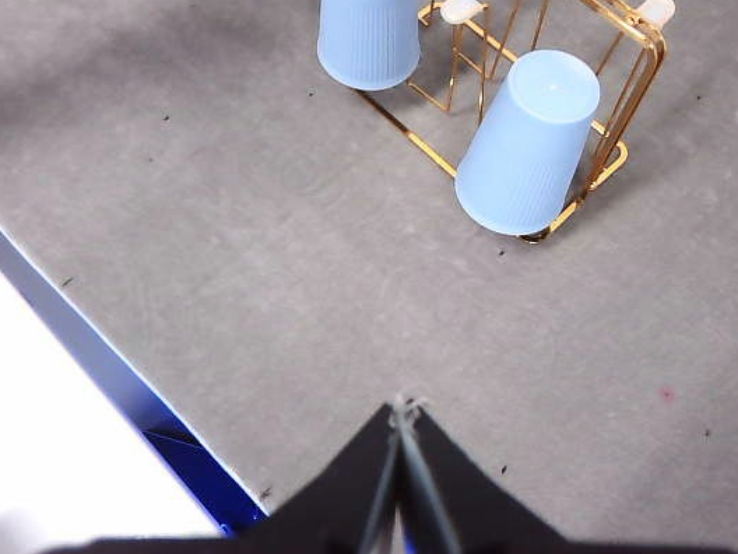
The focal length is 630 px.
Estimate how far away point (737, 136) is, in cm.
54.2
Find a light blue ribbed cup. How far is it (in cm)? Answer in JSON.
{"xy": [517, 165], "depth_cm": 39.6}
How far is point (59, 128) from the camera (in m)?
0.518
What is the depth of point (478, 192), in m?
0.436
